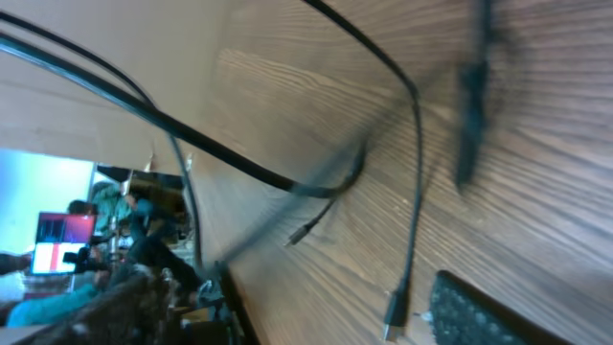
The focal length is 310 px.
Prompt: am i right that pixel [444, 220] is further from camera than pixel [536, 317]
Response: yes

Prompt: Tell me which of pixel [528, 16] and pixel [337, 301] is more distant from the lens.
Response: pixel [337, 301]

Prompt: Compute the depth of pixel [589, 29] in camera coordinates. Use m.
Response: ~0.180 m

